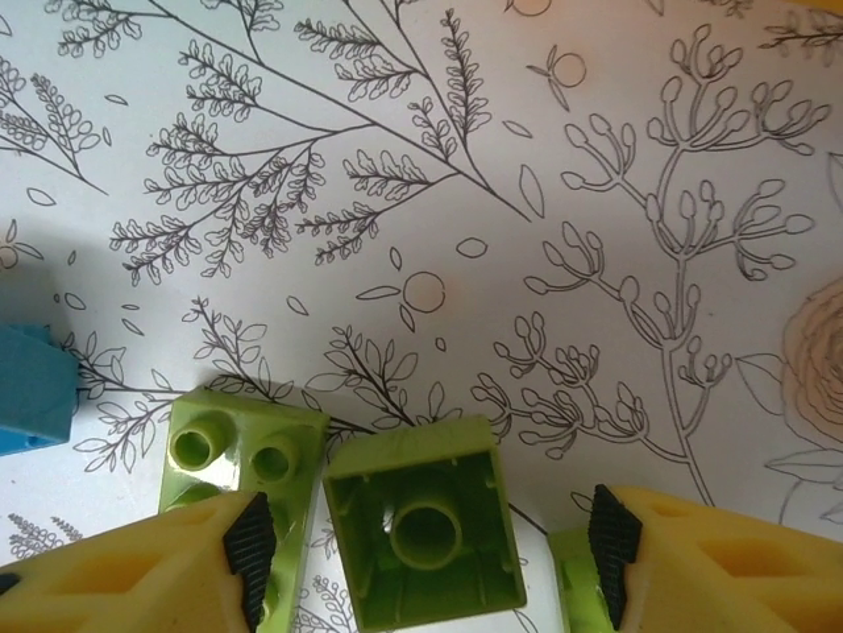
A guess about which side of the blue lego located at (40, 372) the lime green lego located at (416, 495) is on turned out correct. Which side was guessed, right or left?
Right.
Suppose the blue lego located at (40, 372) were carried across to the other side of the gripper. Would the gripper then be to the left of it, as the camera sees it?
Yes.
